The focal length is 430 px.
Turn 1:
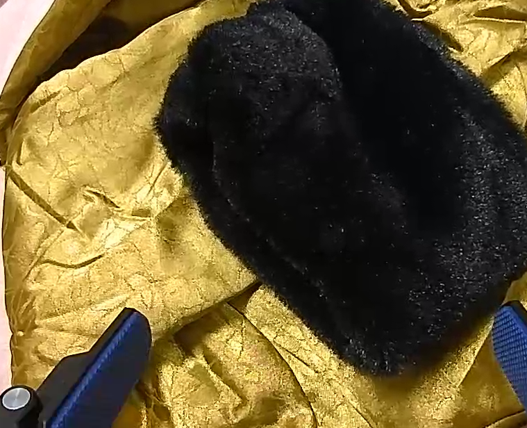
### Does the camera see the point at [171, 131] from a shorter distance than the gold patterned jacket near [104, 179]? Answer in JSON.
{"estimate": true}

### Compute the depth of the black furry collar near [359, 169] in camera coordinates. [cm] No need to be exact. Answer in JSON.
{"estimate_cm": 16}

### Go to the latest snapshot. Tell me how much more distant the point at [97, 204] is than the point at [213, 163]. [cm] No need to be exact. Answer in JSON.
{"estimate_cm": 6}

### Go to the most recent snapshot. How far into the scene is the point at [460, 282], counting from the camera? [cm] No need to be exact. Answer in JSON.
{"estimate_cm": 14}

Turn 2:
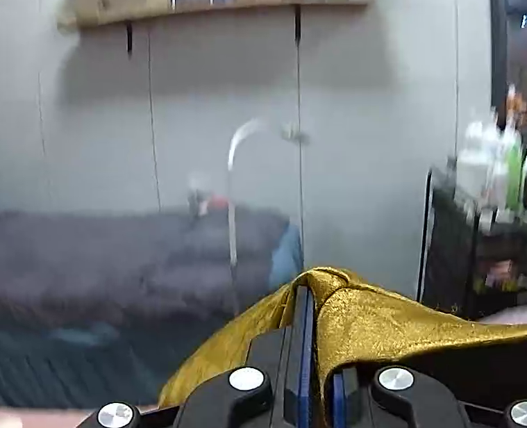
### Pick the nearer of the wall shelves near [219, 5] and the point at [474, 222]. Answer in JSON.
{"estimate": "point at [474, 222]"}

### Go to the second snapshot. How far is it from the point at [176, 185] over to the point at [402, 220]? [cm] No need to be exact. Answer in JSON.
{"estimate_cm": 93}

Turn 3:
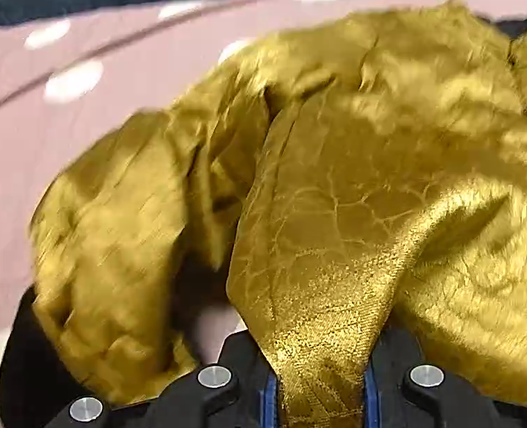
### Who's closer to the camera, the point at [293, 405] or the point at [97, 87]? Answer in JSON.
{"estimate": "point at [293, 405]"}

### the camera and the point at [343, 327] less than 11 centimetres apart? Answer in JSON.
{"estimate": true}

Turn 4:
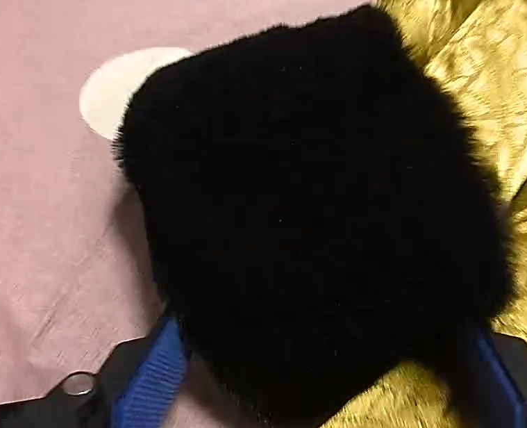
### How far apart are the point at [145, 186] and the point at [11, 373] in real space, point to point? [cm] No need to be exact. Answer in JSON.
{"estimate_cm": 8}

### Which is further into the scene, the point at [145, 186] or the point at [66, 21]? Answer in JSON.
{"estimate": "point at [66, 21]"}

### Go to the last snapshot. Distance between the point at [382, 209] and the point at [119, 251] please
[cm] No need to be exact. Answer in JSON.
{"estimate_cm": 10}

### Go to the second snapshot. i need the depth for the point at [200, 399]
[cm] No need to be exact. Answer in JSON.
{"estimate_cm": 9}

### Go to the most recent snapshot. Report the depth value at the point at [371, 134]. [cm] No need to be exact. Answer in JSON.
{"estimate_cm": 10}

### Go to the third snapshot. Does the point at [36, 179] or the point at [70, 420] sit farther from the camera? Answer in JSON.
{"estimate": "point at [36, 179]"}

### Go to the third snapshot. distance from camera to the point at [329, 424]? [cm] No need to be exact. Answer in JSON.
{"estimate_cm": 8}

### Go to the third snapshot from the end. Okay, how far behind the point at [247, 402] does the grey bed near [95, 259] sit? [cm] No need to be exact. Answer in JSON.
{"estimate_cm": 124}

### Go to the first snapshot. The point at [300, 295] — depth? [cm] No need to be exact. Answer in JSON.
{"estimate_cm": 17}

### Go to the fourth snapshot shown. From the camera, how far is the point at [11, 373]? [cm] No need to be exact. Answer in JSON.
{"estimate_cm": 12}

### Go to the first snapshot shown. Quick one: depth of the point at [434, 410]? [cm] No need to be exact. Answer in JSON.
{"estimate_cm": 17}

